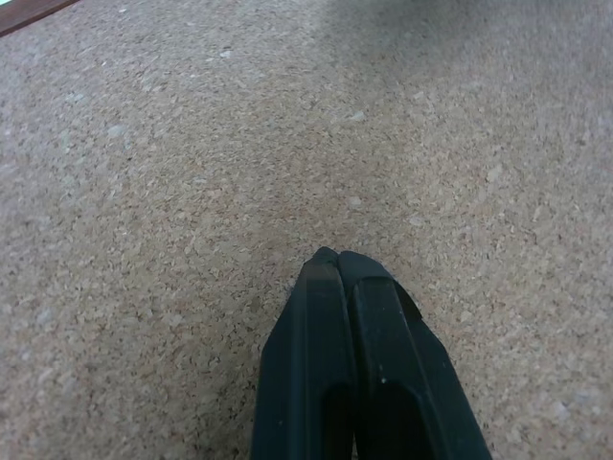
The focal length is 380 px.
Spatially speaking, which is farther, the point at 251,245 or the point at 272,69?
the point at 272,69

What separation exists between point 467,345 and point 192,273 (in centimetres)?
7.6

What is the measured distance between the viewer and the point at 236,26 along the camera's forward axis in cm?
16.1

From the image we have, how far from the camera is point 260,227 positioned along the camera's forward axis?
0.370 feet

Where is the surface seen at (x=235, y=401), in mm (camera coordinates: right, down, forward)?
(-17, 41, 90)

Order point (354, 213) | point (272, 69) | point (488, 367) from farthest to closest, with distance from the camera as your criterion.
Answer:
point (272, 69)
point (354, 213)
point (488, 367)

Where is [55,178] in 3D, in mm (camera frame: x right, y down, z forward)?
(-82, -18, 122)

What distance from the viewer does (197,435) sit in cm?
8.6

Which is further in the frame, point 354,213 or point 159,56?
point 159,56

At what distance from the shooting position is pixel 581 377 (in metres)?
0.092

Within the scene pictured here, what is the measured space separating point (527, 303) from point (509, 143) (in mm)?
58

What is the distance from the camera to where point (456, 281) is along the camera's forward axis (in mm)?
104

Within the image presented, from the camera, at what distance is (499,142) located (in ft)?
0.421

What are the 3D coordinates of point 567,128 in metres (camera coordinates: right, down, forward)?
(0.093, -0.037, 0.131)

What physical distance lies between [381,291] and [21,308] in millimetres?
96

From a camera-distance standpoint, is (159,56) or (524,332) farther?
(159,56)

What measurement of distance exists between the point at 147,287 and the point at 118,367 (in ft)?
0.071

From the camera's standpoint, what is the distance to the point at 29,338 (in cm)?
9.7

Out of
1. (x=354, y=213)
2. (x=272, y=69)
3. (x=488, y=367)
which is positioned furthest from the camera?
(x=272, y=69)

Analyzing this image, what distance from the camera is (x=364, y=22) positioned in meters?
0.161

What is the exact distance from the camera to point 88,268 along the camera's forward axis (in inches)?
4.20

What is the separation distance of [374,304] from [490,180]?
75 mm

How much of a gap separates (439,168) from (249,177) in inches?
2.44
